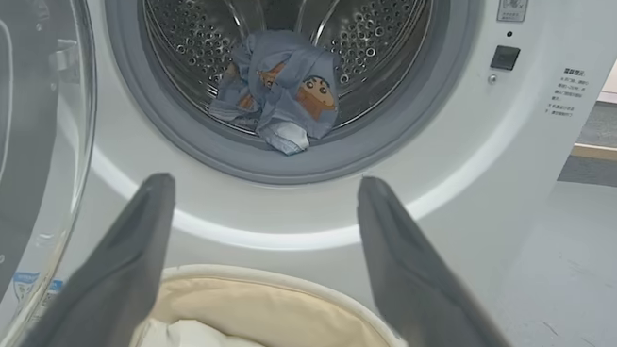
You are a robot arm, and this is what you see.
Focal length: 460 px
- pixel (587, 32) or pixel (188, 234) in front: Pixel (587, 32).
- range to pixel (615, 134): 131.3 cm.
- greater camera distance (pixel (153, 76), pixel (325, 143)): Pixel (325, 143).
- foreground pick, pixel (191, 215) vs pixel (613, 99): Pixel (191, 215).
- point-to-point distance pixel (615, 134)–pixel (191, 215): 126.2 cm.
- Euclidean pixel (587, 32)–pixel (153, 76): 40.9 cm.
